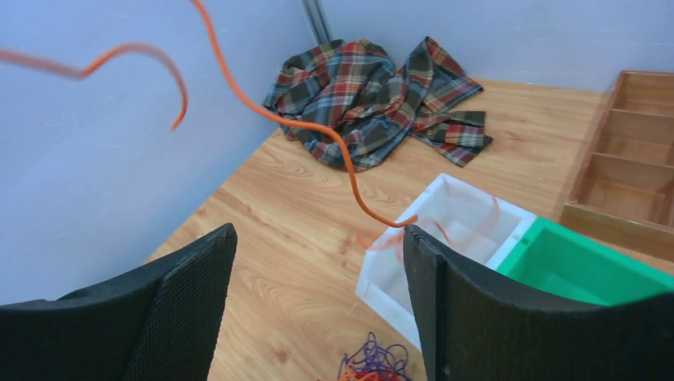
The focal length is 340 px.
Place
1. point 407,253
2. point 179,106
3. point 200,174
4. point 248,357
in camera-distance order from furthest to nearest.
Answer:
1. point 200,174
2. point 179,106
3. point 248,357
4. point 407,253

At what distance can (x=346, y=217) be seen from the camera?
536 millimetres

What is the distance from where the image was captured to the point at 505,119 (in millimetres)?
559

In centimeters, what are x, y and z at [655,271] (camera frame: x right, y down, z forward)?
(27.5, 7.2, 29.0)

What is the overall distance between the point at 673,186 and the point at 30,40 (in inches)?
32.16

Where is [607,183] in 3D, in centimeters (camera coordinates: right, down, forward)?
(34.8, -0.6, 42.9)

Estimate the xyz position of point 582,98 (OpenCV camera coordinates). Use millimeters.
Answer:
(394, -142, 537)

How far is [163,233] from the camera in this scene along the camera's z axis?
0.676 meters

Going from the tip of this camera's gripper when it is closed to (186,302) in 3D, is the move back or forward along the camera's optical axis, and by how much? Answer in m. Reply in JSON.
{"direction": "back", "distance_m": 0.052}

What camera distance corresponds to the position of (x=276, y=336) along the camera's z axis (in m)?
0.445

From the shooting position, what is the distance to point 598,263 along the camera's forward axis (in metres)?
0.322

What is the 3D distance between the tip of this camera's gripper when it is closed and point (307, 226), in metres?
0.402

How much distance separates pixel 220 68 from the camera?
66.1 cm

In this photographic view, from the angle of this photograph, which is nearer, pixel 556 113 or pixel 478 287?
pixel 478 287

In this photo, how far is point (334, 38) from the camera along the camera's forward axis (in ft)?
2.666

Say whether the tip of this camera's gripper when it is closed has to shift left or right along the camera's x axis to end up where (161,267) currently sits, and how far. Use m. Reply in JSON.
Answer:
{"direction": "left", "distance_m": 0.042}

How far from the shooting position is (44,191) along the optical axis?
1.689ft

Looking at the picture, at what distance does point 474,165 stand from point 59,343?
53.7 centimetres

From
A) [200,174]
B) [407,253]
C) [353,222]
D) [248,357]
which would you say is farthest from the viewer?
[200,174]

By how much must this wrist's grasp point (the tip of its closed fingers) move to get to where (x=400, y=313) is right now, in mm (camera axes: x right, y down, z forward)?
(78, 116, 221)

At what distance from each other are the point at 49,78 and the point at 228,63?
28.7cm

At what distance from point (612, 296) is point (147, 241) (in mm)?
715

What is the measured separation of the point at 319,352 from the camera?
414 mm

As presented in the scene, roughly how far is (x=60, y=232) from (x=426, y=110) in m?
0.650

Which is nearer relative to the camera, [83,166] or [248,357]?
[248,357]

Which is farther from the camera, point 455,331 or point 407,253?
point 407,253

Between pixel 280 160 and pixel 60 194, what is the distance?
14.21 inches
